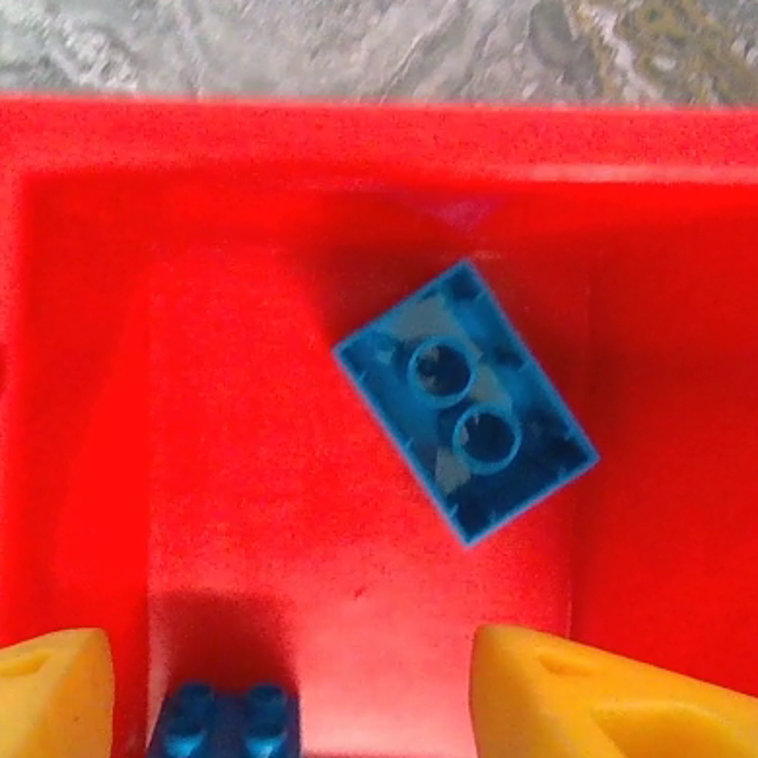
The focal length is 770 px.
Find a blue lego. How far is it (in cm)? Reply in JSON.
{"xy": [455, 387], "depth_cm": 15.0}
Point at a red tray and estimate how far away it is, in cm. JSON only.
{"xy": [179, 481], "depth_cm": 17.3}
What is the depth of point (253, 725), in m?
0.157
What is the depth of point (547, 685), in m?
0.073
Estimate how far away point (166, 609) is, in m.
0.175
